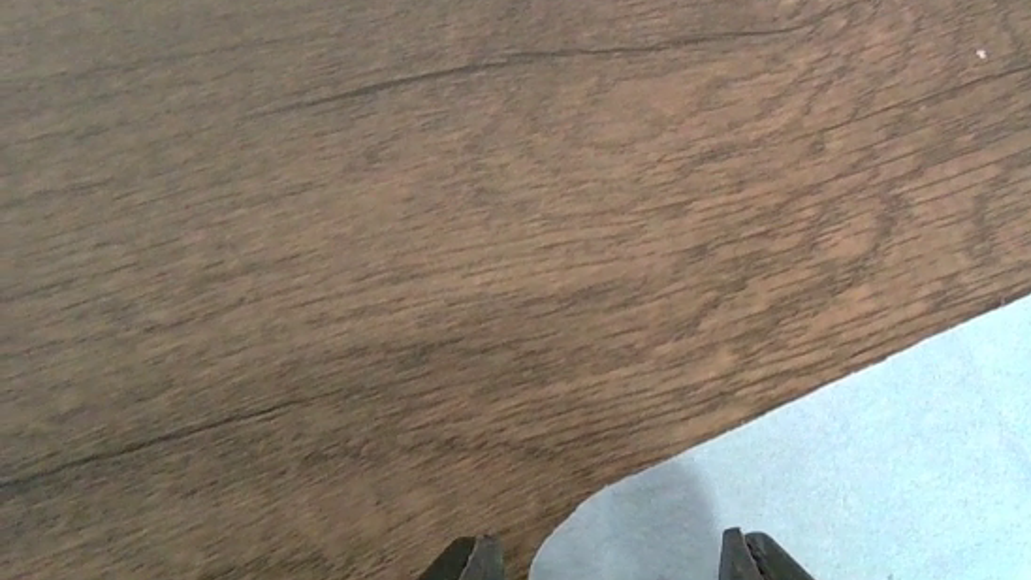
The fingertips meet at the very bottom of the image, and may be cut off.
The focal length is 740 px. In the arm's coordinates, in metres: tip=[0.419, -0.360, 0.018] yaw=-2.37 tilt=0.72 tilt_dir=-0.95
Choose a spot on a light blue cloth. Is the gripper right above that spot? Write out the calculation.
Light blue cloth: pixel (992, 490)
Spot straight below the gripper: (608, 575)
Error right in the image ≈ 0.058 m
Error up in the image ≈ 0.011 m
Image right, in the arm's axes = (cos(yaw), sin(yaw)) = (cos(-2.37), sin(-2.37)) = (-0.717, -0.697)
Image up, in the arm's axes = (-sin(yaw), cos(yaw)) = (0.697, -0.717)
Move = error right · image right + error up · image up = 0.058 · (-0.717, -0.697) + 0.011 · (0.697, -0.717) = (-0.034, -0.048) m
New position = tip + move = (0.419, -0.360) + (-0.034, -0.048) = (0.385, -0.408) m
Length of the move = √((-0.034)² + (-0.048)²) = 0.059 m
Lined up (within 0.02 m)? 0.059 ≥ 0.02, so no
